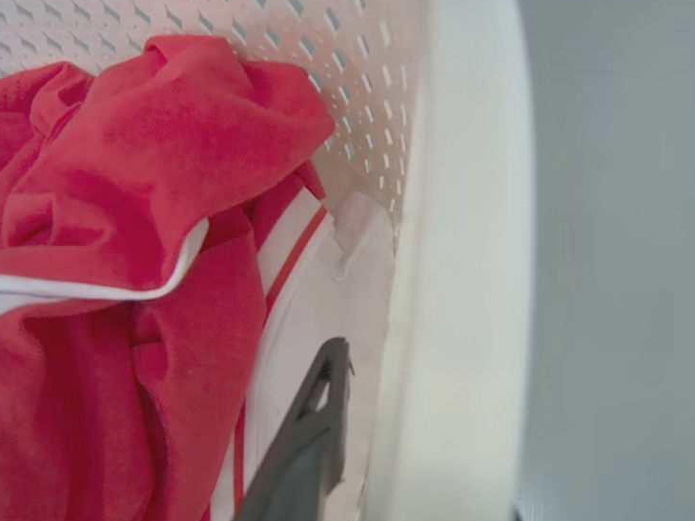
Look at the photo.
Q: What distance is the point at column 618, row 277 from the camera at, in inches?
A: 6.9 inches from the camera.
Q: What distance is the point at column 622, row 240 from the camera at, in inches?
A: 7.0 inches from the camera.
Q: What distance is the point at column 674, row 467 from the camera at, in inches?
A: 6.4 inches from the camera.
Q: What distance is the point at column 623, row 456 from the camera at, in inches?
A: 6.5 inches from the camera.
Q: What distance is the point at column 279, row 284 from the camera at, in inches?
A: 5.3 inches from the camera.
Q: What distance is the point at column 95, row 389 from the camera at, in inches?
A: 4.5 inches from the camera.
